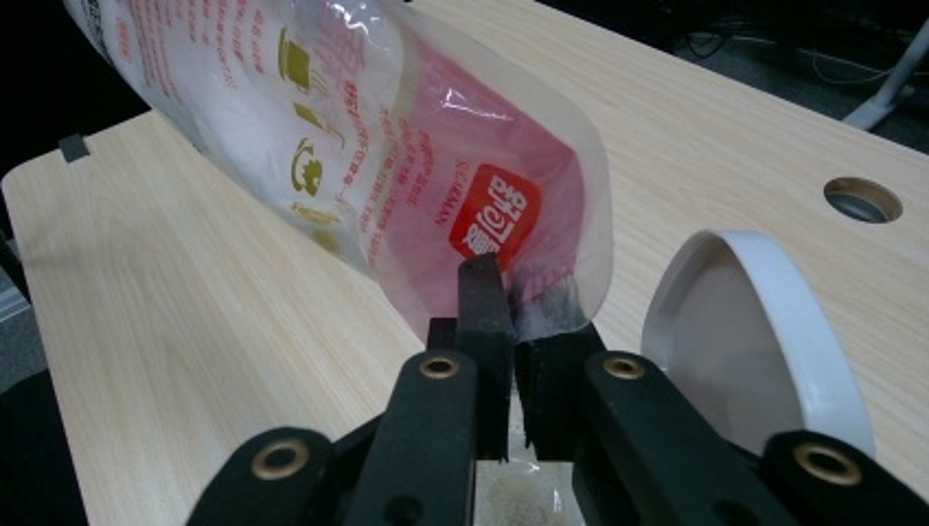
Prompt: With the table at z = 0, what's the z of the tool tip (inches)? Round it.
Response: ~7 inches

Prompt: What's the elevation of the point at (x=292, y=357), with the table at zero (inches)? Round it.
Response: ~0 inches

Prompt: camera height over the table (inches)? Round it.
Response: ~10 inches

